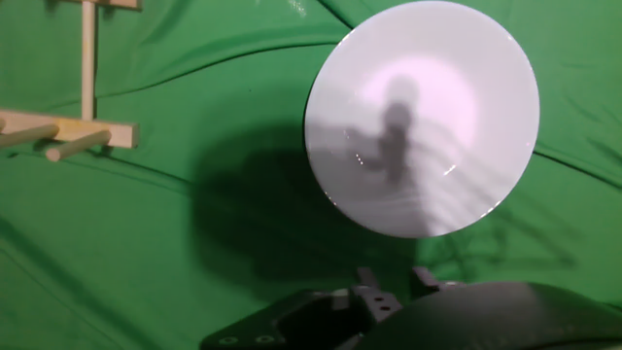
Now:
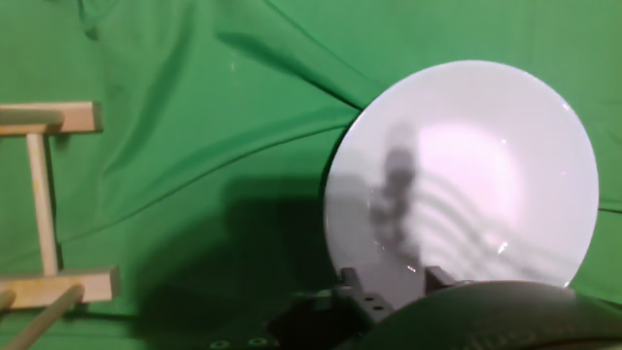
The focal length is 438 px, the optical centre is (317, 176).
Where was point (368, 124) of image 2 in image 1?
[356, 43]
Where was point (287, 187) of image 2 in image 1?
[282, 86]
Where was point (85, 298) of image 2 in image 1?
[110, 142]
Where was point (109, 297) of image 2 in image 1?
[129, 146]
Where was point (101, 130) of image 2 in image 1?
[141, 10]
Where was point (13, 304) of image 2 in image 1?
[56, 136]
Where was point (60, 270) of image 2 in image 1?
[94, 118]
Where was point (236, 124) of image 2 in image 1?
[249, 25]
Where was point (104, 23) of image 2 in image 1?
out of view
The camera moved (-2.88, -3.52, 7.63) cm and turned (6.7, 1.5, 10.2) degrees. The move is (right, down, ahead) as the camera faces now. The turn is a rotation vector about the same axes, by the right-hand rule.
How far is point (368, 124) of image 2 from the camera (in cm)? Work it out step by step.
Match in image 1: (356, 43)
Lens distortion: small
With the camera's turn undone = (356, 43) rotated by (-6.7, -1.5, -10.2) degrees = (325, 94)
Shift in x = 325 − 368 = -43 px
Pixels from centre = 325 − 317 = 8 px
Depth = (focal length × move right − pixels from centre × move ahead) / shift = (438 × (-2.88) − 8 × 7.63) / (-43) = (-1261.44 − 61.04) / (-43) = -1322.48 / (-43) = 30.8 cm
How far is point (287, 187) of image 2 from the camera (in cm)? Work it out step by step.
Match in image 1: (282, 86)
Lens distortion: small
With the camera's turn undone = (282, 86) rotated by (-6.7, -1.5, -10.2) degrees = (260, 146)
Shift in y = 146 − 187 = -41 px
Pixels from centre = 146 − 176 = -30 px
Depth = (focal length × move down − pixels from centre × move ahead) / shift = (438 × (-3.52) − (-30) × 7.63) / (-41) = (-1541.76 − (-228.9)) / (-41) = -1312.86 / (-41) = 32.0 cm
